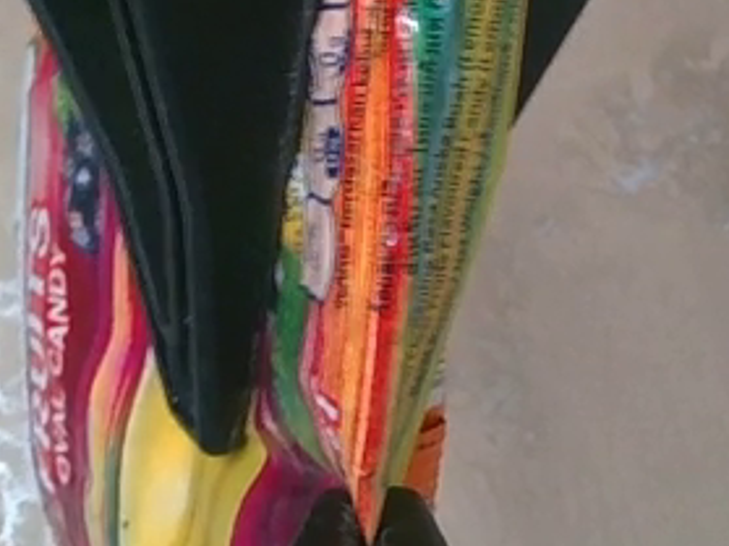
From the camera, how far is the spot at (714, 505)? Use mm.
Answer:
387 mm
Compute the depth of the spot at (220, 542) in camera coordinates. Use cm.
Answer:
11.4 cm
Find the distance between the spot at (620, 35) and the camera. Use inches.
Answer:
17.1 in
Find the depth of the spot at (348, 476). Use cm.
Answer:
9.1 cm
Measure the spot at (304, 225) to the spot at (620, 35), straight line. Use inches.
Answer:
14.6 in
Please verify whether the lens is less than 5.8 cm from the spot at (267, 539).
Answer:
No
